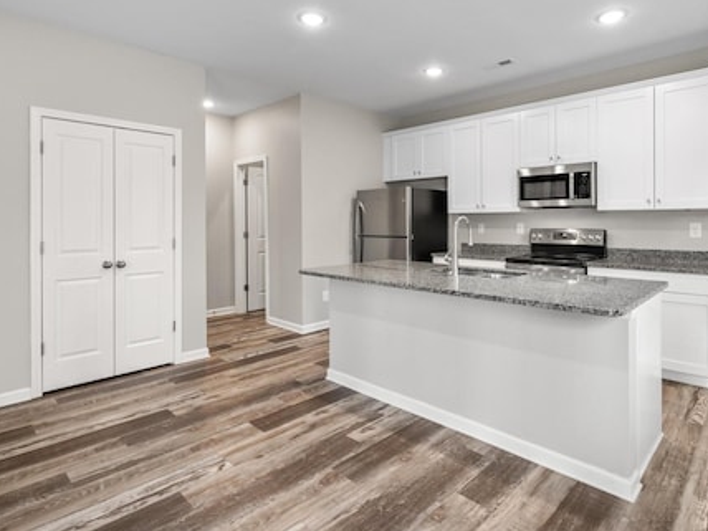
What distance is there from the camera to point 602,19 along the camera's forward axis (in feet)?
9.32

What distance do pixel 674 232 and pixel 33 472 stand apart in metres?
4.80

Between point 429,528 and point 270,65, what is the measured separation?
3.75m

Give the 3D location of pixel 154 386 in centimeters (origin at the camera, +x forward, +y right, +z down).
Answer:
(368, -152, 90)

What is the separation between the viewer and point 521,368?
7.78 feet

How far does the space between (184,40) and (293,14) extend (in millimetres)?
1078

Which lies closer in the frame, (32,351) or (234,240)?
(32,351)

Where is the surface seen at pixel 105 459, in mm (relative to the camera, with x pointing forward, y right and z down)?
(2629, -1322, 1015)

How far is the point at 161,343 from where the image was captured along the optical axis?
4.10 metres

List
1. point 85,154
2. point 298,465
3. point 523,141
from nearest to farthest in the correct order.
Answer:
point 298,465, point 85,154, point 523,141

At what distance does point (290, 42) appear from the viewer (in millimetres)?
3427

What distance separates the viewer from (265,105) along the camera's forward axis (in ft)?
17.8

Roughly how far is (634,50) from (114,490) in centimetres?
466

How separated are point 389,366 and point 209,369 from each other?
1729 mm

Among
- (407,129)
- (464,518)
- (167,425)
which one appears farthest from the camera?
(407,129)

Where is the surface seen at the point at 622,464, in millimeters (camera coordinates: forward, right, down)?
(2042, 1240, 897)

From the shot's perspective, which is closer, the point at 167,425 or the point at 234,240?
the point at 167,425

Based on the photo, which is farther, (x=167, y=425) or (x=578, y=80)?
(x=578, y=80)

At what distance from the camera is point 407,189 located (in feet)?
16.1

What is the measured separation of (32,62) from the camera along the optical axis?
128 inches

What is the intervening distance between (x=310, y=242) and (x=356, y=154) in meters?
1.31

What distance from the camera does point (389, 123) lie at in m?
5.87

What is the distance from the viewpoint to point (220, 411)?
10.4 ft
